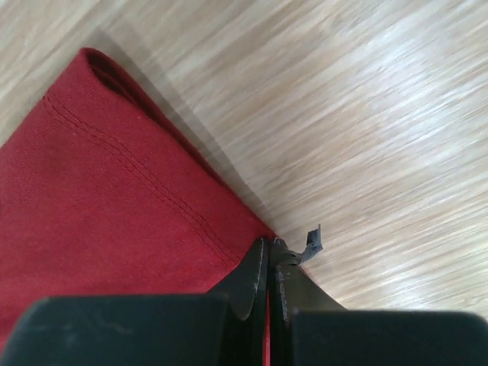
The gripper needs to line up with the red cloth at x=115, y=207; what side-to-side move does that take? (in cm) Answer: Left 6.6 centimeters.
